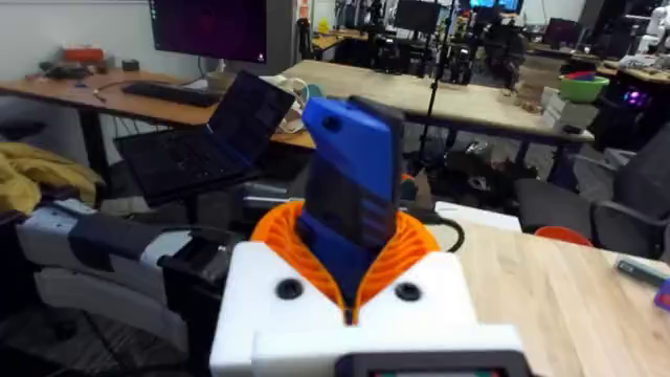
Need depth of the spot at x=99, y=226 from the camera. 1.3 feet
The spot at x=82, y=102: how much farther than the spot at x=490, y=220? 1.2 feet
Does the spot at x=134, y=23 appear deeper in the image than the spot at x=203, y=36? yes
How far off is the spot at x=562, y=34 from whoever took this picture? 17.1 feet
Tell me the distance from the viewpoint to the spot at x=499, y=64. 16.8 feet
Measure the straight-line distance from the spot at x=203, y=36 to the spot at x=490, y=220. 5.1 feet
